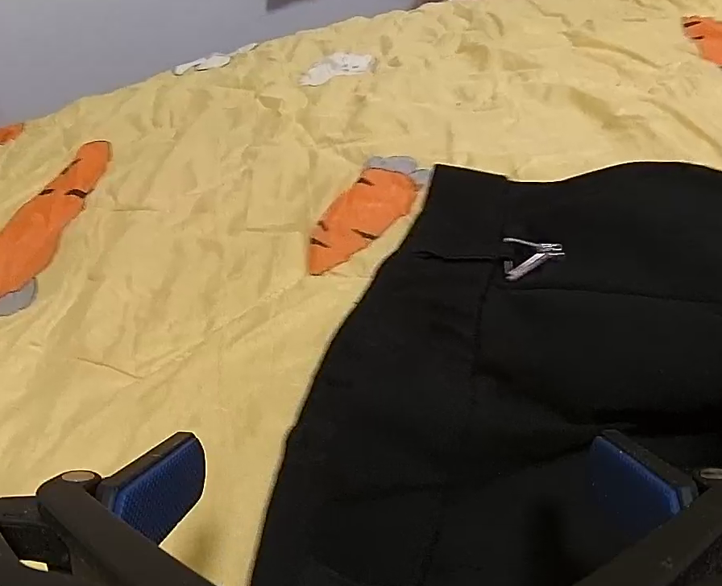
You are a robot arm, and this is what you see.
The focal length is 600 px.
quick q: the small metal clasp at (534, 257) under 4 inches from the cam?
no
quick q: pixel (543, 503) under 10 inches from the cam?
yes
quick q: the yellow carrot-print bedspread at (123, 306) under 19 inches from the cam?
yes
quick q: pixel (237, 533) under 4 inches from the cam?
no
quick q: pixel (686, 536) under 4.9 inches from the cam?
yes
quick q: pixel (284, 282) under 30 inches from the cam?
yes
